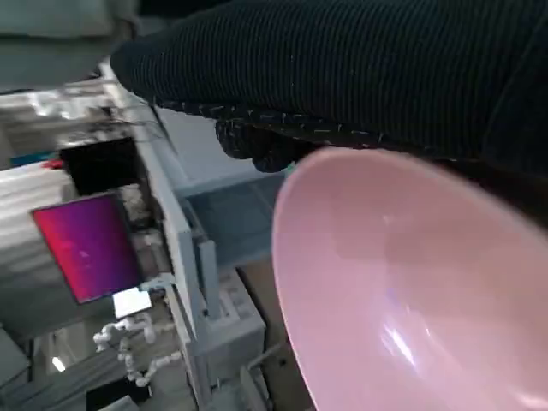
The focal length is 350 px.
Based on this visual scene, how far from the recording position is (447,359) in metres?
0.151

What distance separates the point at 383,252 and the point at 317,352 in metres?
0.065

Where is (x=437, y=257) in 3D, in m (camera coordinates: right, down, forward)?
(0.066, 0.021, 0.138)

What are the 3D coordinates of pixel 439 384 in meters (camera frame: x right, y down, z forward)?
(0.074, 0.080, 0.153)

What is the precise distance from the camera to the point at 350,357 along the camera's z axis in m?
0.175

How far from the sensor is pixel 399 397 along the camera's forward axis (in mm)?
162

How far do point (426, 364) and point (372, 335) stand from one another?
1.07 inches

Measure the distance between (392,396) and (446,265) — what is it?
7.3 centimetres

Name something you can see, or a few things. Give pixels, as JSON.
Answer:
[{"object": "glove", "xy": [360, 69]}]

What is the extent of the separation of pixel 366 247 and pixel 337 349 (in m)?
0.059

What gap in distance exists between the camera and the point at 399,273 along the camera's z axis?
15.8cm

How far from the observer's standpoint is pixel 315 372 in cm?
17.8

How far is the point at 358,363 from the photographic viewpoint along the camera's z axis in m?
0.174

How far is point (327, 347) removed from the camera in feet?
0.583

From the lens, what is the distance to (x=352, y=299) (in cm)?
17.5
